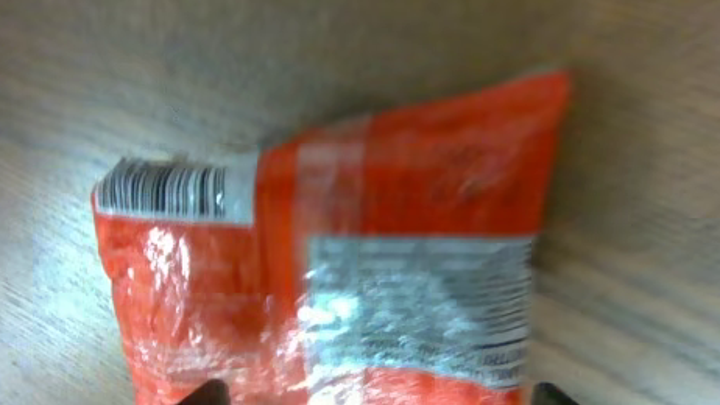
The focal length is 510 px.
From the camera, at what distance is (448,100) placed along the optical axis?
11.0 centimetres

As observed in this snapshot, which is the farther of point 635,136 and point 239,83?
point 239,83

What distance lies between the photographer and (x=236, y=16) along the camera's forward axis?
13.4cm

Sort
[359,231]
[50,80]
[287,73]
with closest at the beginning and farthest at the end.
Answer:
[359,231], [287,73], [50,80]

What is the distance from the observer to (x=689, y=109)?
99 millimetres

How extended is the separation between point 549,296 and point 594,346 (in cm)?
1.5

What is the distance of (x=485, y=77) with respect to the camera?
0.369 feet

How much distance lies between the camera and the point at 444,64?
115mm

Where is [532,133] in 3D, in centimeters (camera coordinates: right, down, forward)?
(3.2, -1.3, 9.4)

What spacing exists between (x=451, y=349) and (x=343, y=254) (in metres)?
0.028

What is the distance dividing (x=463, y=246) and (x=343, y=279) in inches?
0.93

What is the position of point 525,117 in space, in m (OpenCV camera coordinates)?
(0.032, -0.016, 0.096)

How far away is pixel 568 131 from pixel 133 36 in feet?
0.395

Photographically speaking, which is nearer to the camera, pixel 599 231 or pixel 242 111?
pixel 599 231

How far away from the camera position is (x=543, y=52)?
0.107 metres

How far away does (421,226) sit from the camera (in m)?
0.093

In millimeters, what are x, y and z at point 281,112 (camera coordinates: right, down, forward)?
(-20, -23, 133)

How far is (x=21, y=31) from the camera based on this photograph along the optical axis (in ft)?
0.537

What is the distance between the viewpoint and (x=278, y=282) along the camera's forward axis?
3.99 inches

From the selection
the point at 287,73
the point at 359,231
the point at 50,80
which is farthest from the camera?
the point at 50,80

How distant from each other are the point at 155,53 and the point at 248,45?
0.031 meters

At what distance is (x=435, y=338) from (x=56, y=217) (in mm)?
141

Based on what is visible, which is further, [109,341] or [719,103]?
[109,341]
